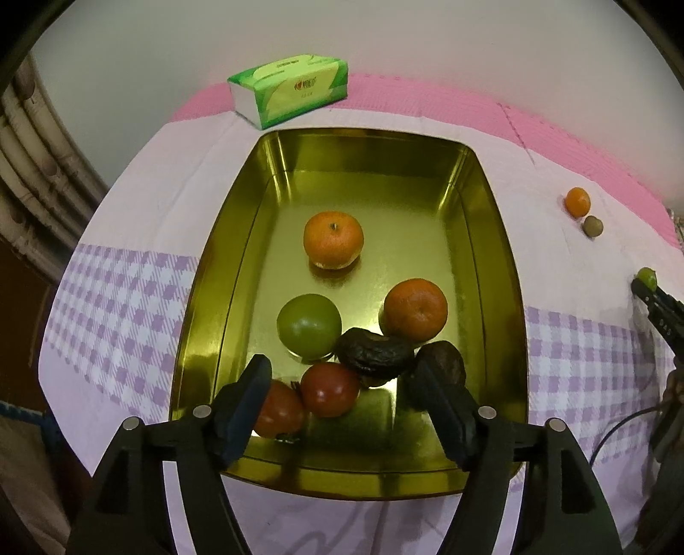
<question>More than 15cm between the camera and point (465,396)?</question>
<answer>no</answer>
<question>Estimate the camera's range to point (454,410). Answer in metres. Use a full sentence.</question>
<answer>Along the camera's viewing axis, point (454,410) is 0.071m out.</answer>
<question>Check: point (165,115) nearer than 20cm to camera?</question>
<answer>no</answer>
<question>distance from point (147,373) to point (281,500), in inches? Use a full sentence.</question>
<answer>The distance separating point (147,373) and point (281,500) is roughly 5.1in.</answer>
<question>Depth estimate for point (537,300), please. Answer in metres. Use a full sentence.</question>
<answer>Looking through the camera, point (537,300) is about 0.167m away.</answer>
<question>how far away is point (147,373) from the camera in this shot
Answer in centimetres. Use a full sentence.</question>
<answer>Seen from the camera, point (147,373) lies at a depth of 14.8cm.</answer>
